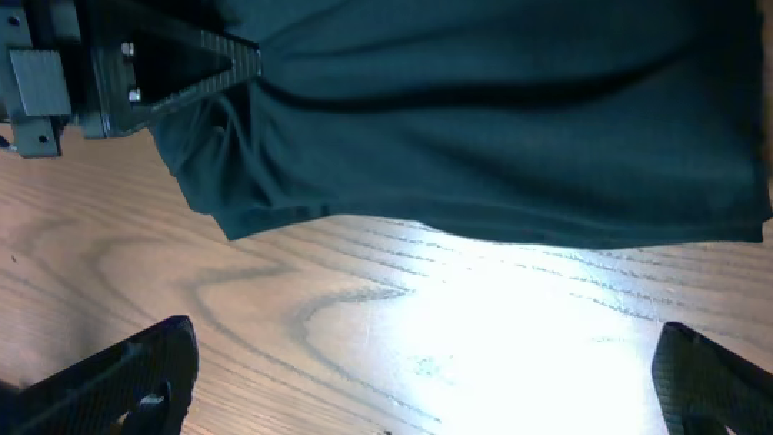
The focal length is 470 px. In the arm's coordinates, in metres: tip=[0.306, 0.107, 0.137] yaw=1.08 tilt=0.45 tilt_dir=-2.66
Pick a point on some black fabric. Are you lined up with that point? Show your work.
Black fabric: at (507, 95)
Where the gripper would land: (533, 211)
Gap right in the picture ≈ -0.014 m
Gap up in the picture ≈ 0.055 m
Picture right, in the arm's axes = (cos(yaw), sin(yaw)) = (cos(1.08), sin(1.08)) = (0.471, 0.882)
Picture up, in the arm's axes = (-sin(yaw), cos(yaw)) = (-0.882, 0.471)
Move = gap right * picture right + gap up * picture up = -0.014 * (0.471, 0.882) + 0.055 * (-0.882, 0.471) = (-0.055, 0.014) m
Goal = tip + move = (0.306, 0.107) + (-0.055, 0.014) = (0.251, 0.121) m
Distance to move = sqrt((-0.055)^2 + 0.014^2) = 0.057 m
Lined up (within 0.02 m)? 0.057 >= 0.02, so no
